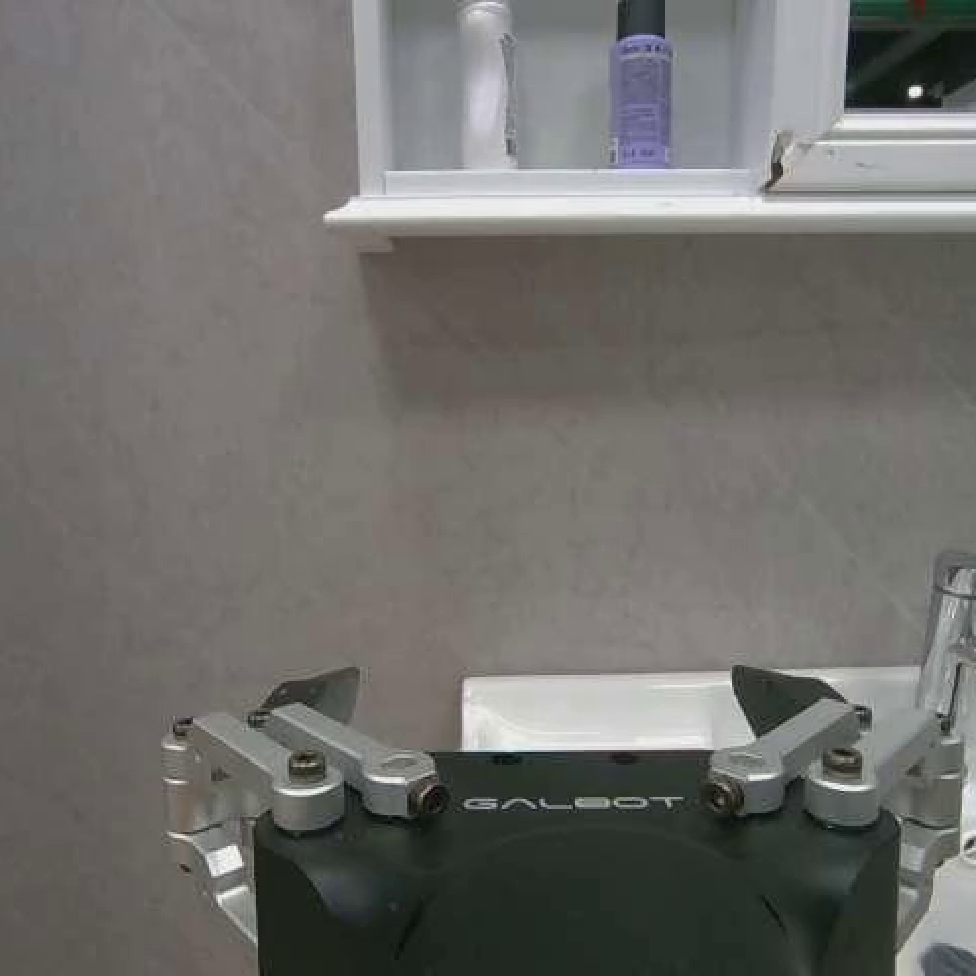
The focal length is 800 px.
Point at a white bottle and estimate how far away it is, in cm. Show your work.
Location: (491, 147)
Opposite edges: (464, 85), (515, 83)
Apparent size = sqrt((515 - 464)^2 + (85 - 83)^2) = 51 px
Actual size ≈ 3.6 cm
Depth = focal length * actual size / apparent size = 800 * 3.6 / 51 = 56.5 cm
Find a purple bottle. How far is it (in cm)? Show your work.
Location: (645, 55)
Opposite edges: (613, 84), (669, 84)
Apparent size = 669 - 613 = 56 px
Actual size ≈ 4.0 cm
Depth = focal length * actual size / apparent size = 800 * 4.0 / 56 = 57.1 cm
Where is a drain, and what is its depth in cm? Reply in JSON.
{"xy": [974, 852], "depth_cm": 61.7}
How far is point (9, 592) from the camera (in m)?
0.70
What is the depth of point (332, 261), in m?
0.65
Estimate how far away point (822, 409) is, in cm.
67.9
